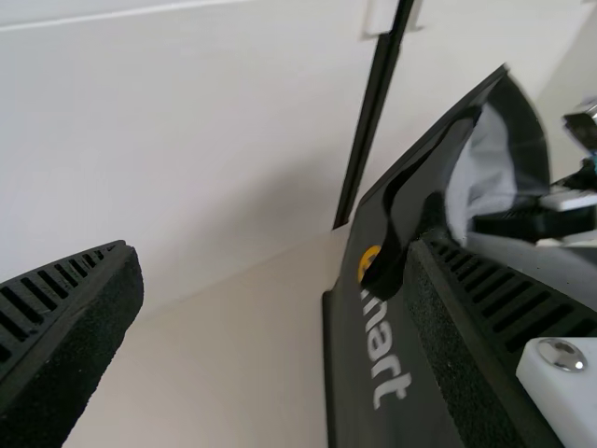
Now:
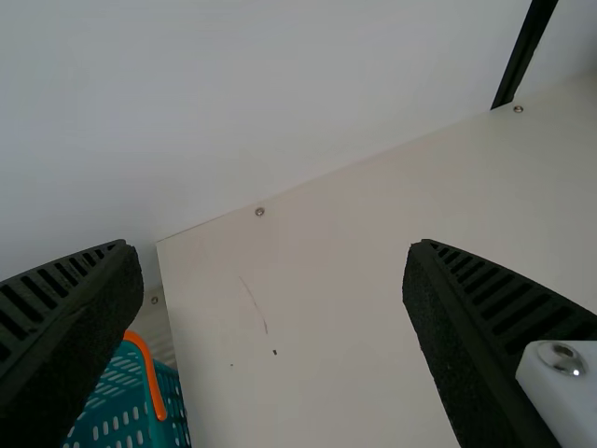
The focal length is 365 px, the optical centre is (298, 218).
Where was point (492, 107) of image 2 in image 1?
[333, 228]
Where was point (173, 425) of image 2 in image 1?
out of view
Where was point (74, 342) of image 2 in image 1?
on the gripper
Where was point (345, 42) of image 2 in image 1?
[192, 183]
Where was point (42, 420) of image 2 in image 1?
on the gripper
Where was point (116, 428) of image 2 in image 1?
out of view
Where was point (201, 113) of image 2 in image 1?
[22, 253]
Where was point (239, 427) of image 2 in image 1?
out of view
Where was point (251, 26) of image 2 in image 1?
[88, 171]
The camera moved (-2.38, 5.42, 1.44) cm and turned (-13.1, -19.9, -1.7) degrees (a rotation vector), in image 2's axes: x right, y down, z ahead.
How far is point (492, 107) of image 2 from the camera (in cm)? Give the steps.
Same point in image 1: (333, 228)
Lens distortion: small
With the camera's turn undone = (333, 228) rotated by (13.1, 19.9, 1.7) degrees = (475, 143)
Shift in y = 143 - 107 = 36 px
Pixels from centre = 143 - 218 = -75 px
Depth = (focal length * move down - pixels from centre * move ahead) / shift = (365 * 5.42 - (-75) * 1.44) / 36 = (1978.3 - (-108)) / 36 = 2086.3 / 36 = 58.0 cm
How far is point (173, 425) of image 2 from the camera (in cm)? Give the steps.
Same point in image 1: out of view, so can't triangulate
Depth by eye ~ 41.1 cm
